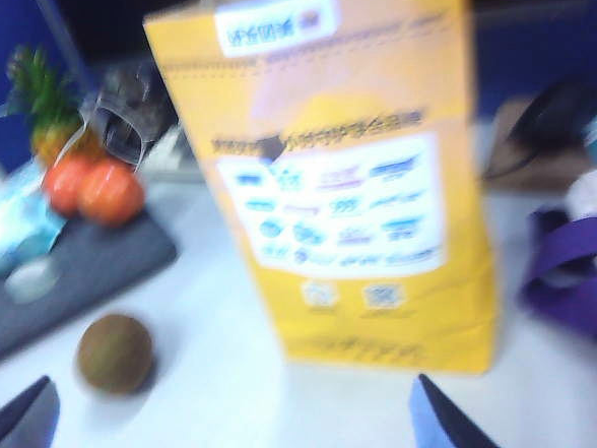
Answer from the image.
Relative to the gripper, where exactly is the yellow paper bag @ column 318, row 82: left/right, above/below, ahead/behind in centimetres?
2.4 to the right, 1.8 up, 14.7 forward
